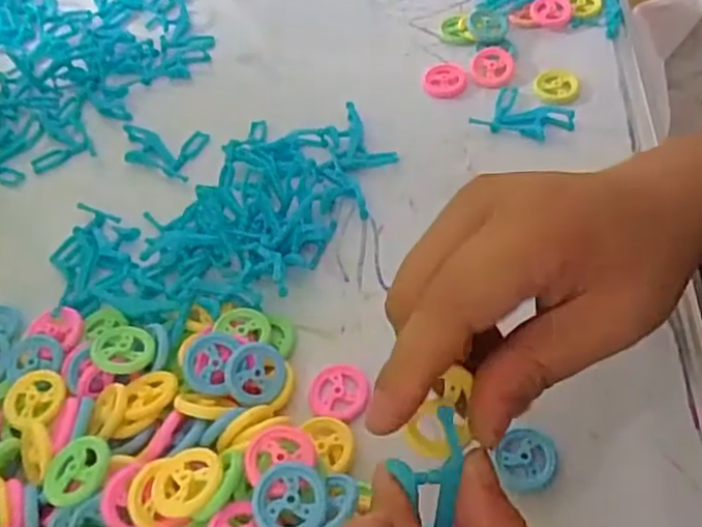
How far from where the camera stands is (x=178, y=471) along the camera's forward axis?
29.3 cm

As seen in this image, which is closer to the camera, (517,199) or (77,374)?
(517,199)

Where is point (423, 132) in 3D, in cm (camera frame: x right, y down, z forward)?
(4.9, -8.8, 43.5)

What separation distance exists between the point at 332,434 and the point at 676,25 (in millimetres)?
595

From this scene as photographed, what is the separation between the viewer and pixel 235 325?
0.360 meters

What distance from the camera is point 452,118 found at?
43.8 cm

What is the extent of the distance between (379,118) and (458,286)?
10.32 inches

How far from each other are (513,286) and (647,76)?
0.590 m

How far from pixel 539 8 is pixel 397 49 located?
109 mm

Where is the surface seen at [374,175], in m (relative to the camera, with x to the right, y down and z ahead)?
(0.016, -0.056, 0.413)

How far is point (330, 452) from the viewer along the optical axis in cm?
31.9

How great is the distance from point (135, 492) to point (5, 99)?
0.337 meters

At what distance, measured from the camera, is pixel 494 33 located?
1.523ft

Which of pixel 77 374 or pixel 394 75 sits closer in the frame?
pixel 77 374

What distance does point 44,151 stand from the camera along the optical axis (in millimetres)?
474

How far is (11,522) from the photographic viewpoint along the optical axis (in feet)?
0.990

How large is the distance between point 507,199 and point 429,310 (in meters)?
0.044

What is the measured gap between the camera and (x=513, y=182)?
0.711 feet

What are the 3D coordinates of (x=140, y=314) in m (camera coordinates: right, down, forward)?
(-0.110, 0.026, 0.366)

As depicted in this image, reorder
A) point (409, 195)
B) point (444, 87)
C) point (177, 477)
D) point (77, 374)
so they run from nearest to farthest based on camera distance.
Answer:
point (177, 477)
point (77, 374)
point (409, 195)
point (444, 87)

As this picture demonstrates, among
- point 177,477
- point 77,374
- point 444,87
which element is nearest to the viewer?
point 177,477

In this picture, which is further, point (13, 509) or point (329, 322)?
point (329, 322)

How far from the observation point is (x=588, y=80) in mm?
435
